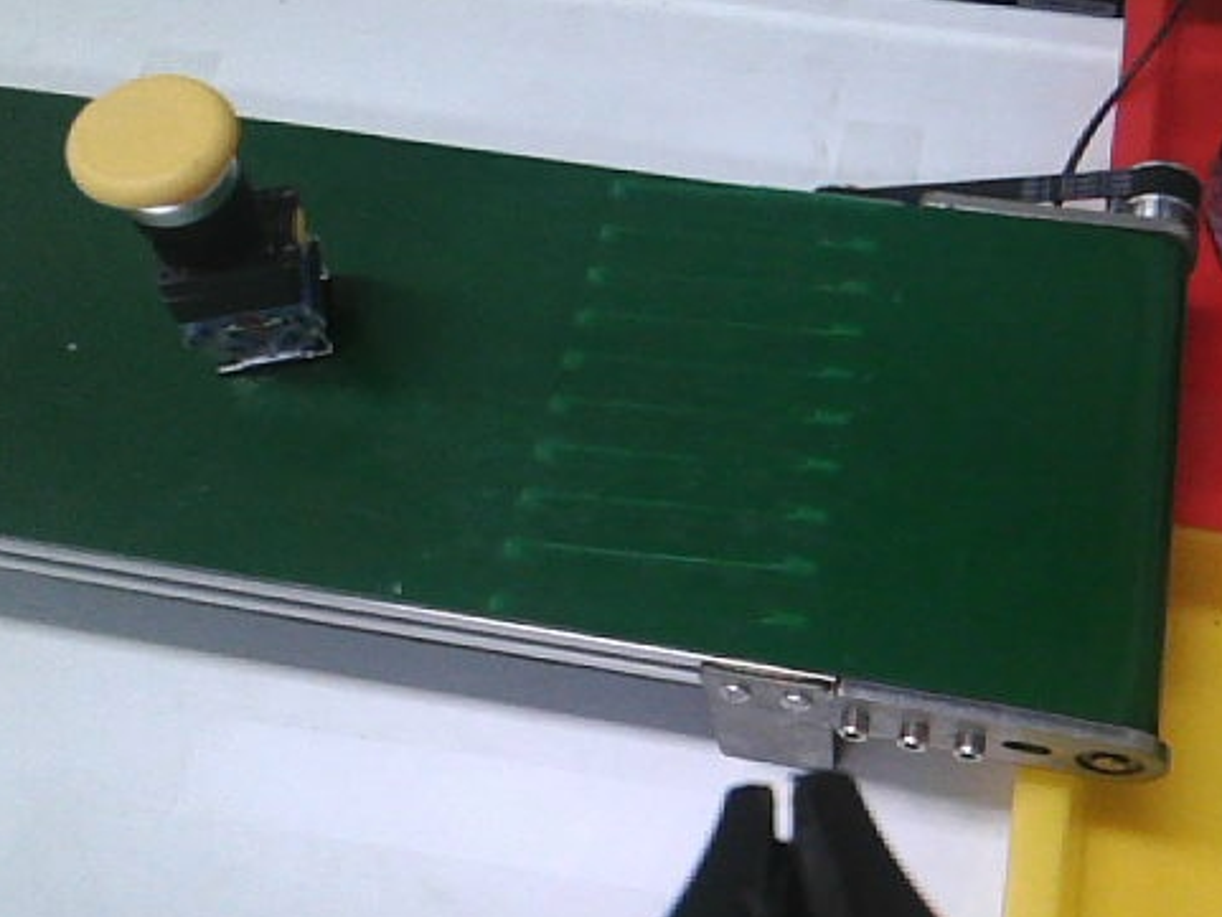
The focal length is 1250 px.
The distance from the camera to the yellow cap at (158, 140) is 29.6 cm.
The yellow cap at (158, 140) is approximately 3.8 cm in width.
